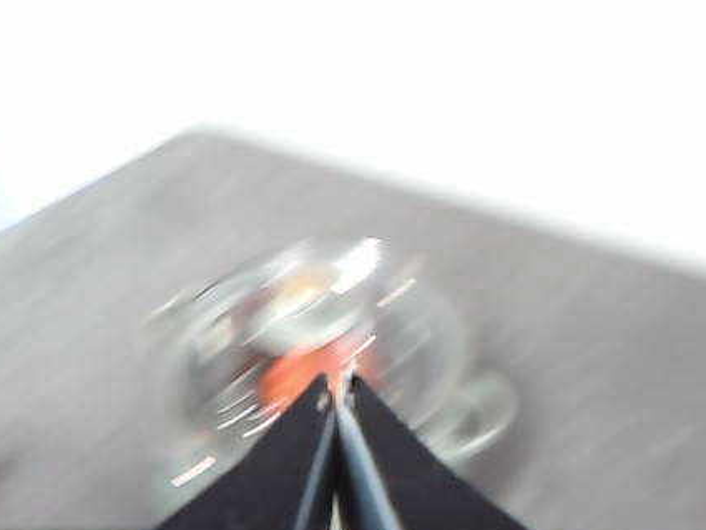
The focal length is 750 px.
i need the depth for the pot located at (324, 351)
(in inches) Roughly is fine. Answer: around 23 in
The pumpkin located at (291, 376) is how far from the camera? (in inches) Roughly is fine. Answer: around 23 in
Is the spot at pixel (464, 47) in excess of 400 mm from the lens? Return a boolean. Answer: true
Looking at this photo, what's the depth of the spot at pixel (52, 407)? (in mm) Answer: around 710 mm
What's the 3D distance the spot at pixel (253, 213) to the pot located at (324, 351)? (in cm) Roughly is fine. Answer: around 41 cm
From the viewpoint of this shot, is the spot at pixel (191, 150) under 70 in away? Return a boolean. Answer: true
